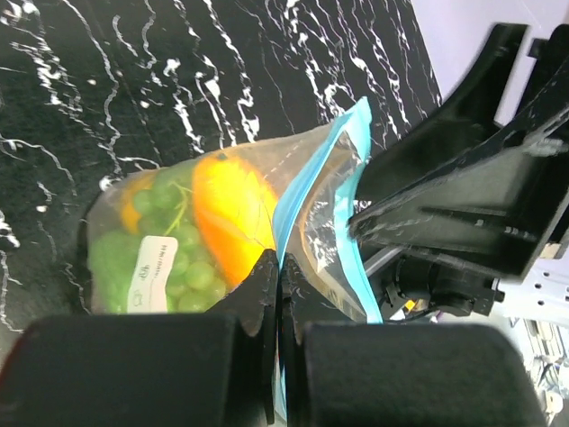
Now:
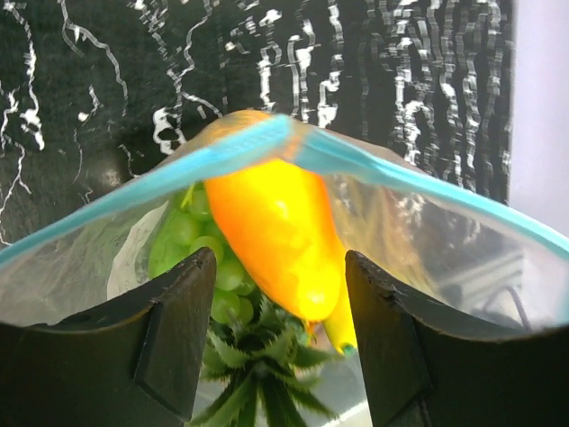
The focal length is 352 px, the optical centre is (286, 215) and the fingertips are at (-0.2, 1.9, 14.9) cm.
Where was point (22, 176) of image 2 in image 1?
[10, 273]
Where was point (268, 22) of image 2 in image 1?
[171, 71]
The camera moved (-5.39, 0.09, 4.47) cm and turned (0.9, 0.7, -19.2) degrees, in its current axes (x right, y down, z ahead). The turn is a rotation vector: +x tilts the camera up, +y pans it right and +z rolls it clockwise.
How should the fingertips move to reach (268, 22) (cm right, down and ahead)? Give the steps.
In image 1: (171, 71)
Lens distortion: small
Corrected for the turn = (171, 71) rotated by (-0.9, -0.7, 19.2) degrees = (220, 47)
Disparity in x = 220 − 268 = -48 px
Pixels from centre = 220 − 286 = -66 px
Depth = (focal length × move right − pixels from centre × move ahead) / disparity = (352 × (-5.39) − (-66) × 4.47) / (-48) = (-1897.28 − (-295.02)) / (-48) = -1602.26 / (-48) = 33.4 cm
Right of the camera = (x − centre x) × depth / focal length = (268 − 286) × 33.4 / 352 = -1.7 cm
Down from the camera = (y − centre y) × depth / focal length = (22 − 215) × 33.4 / 352 = -18.3 cm
From the fingertips = (right, down, depth) − fingertips = (-1.7, -18.3, 33.4) − (-0.2, 1.9, 14.9) = (-1.5, -20.2, 18.5) cm
Between the fingers? no
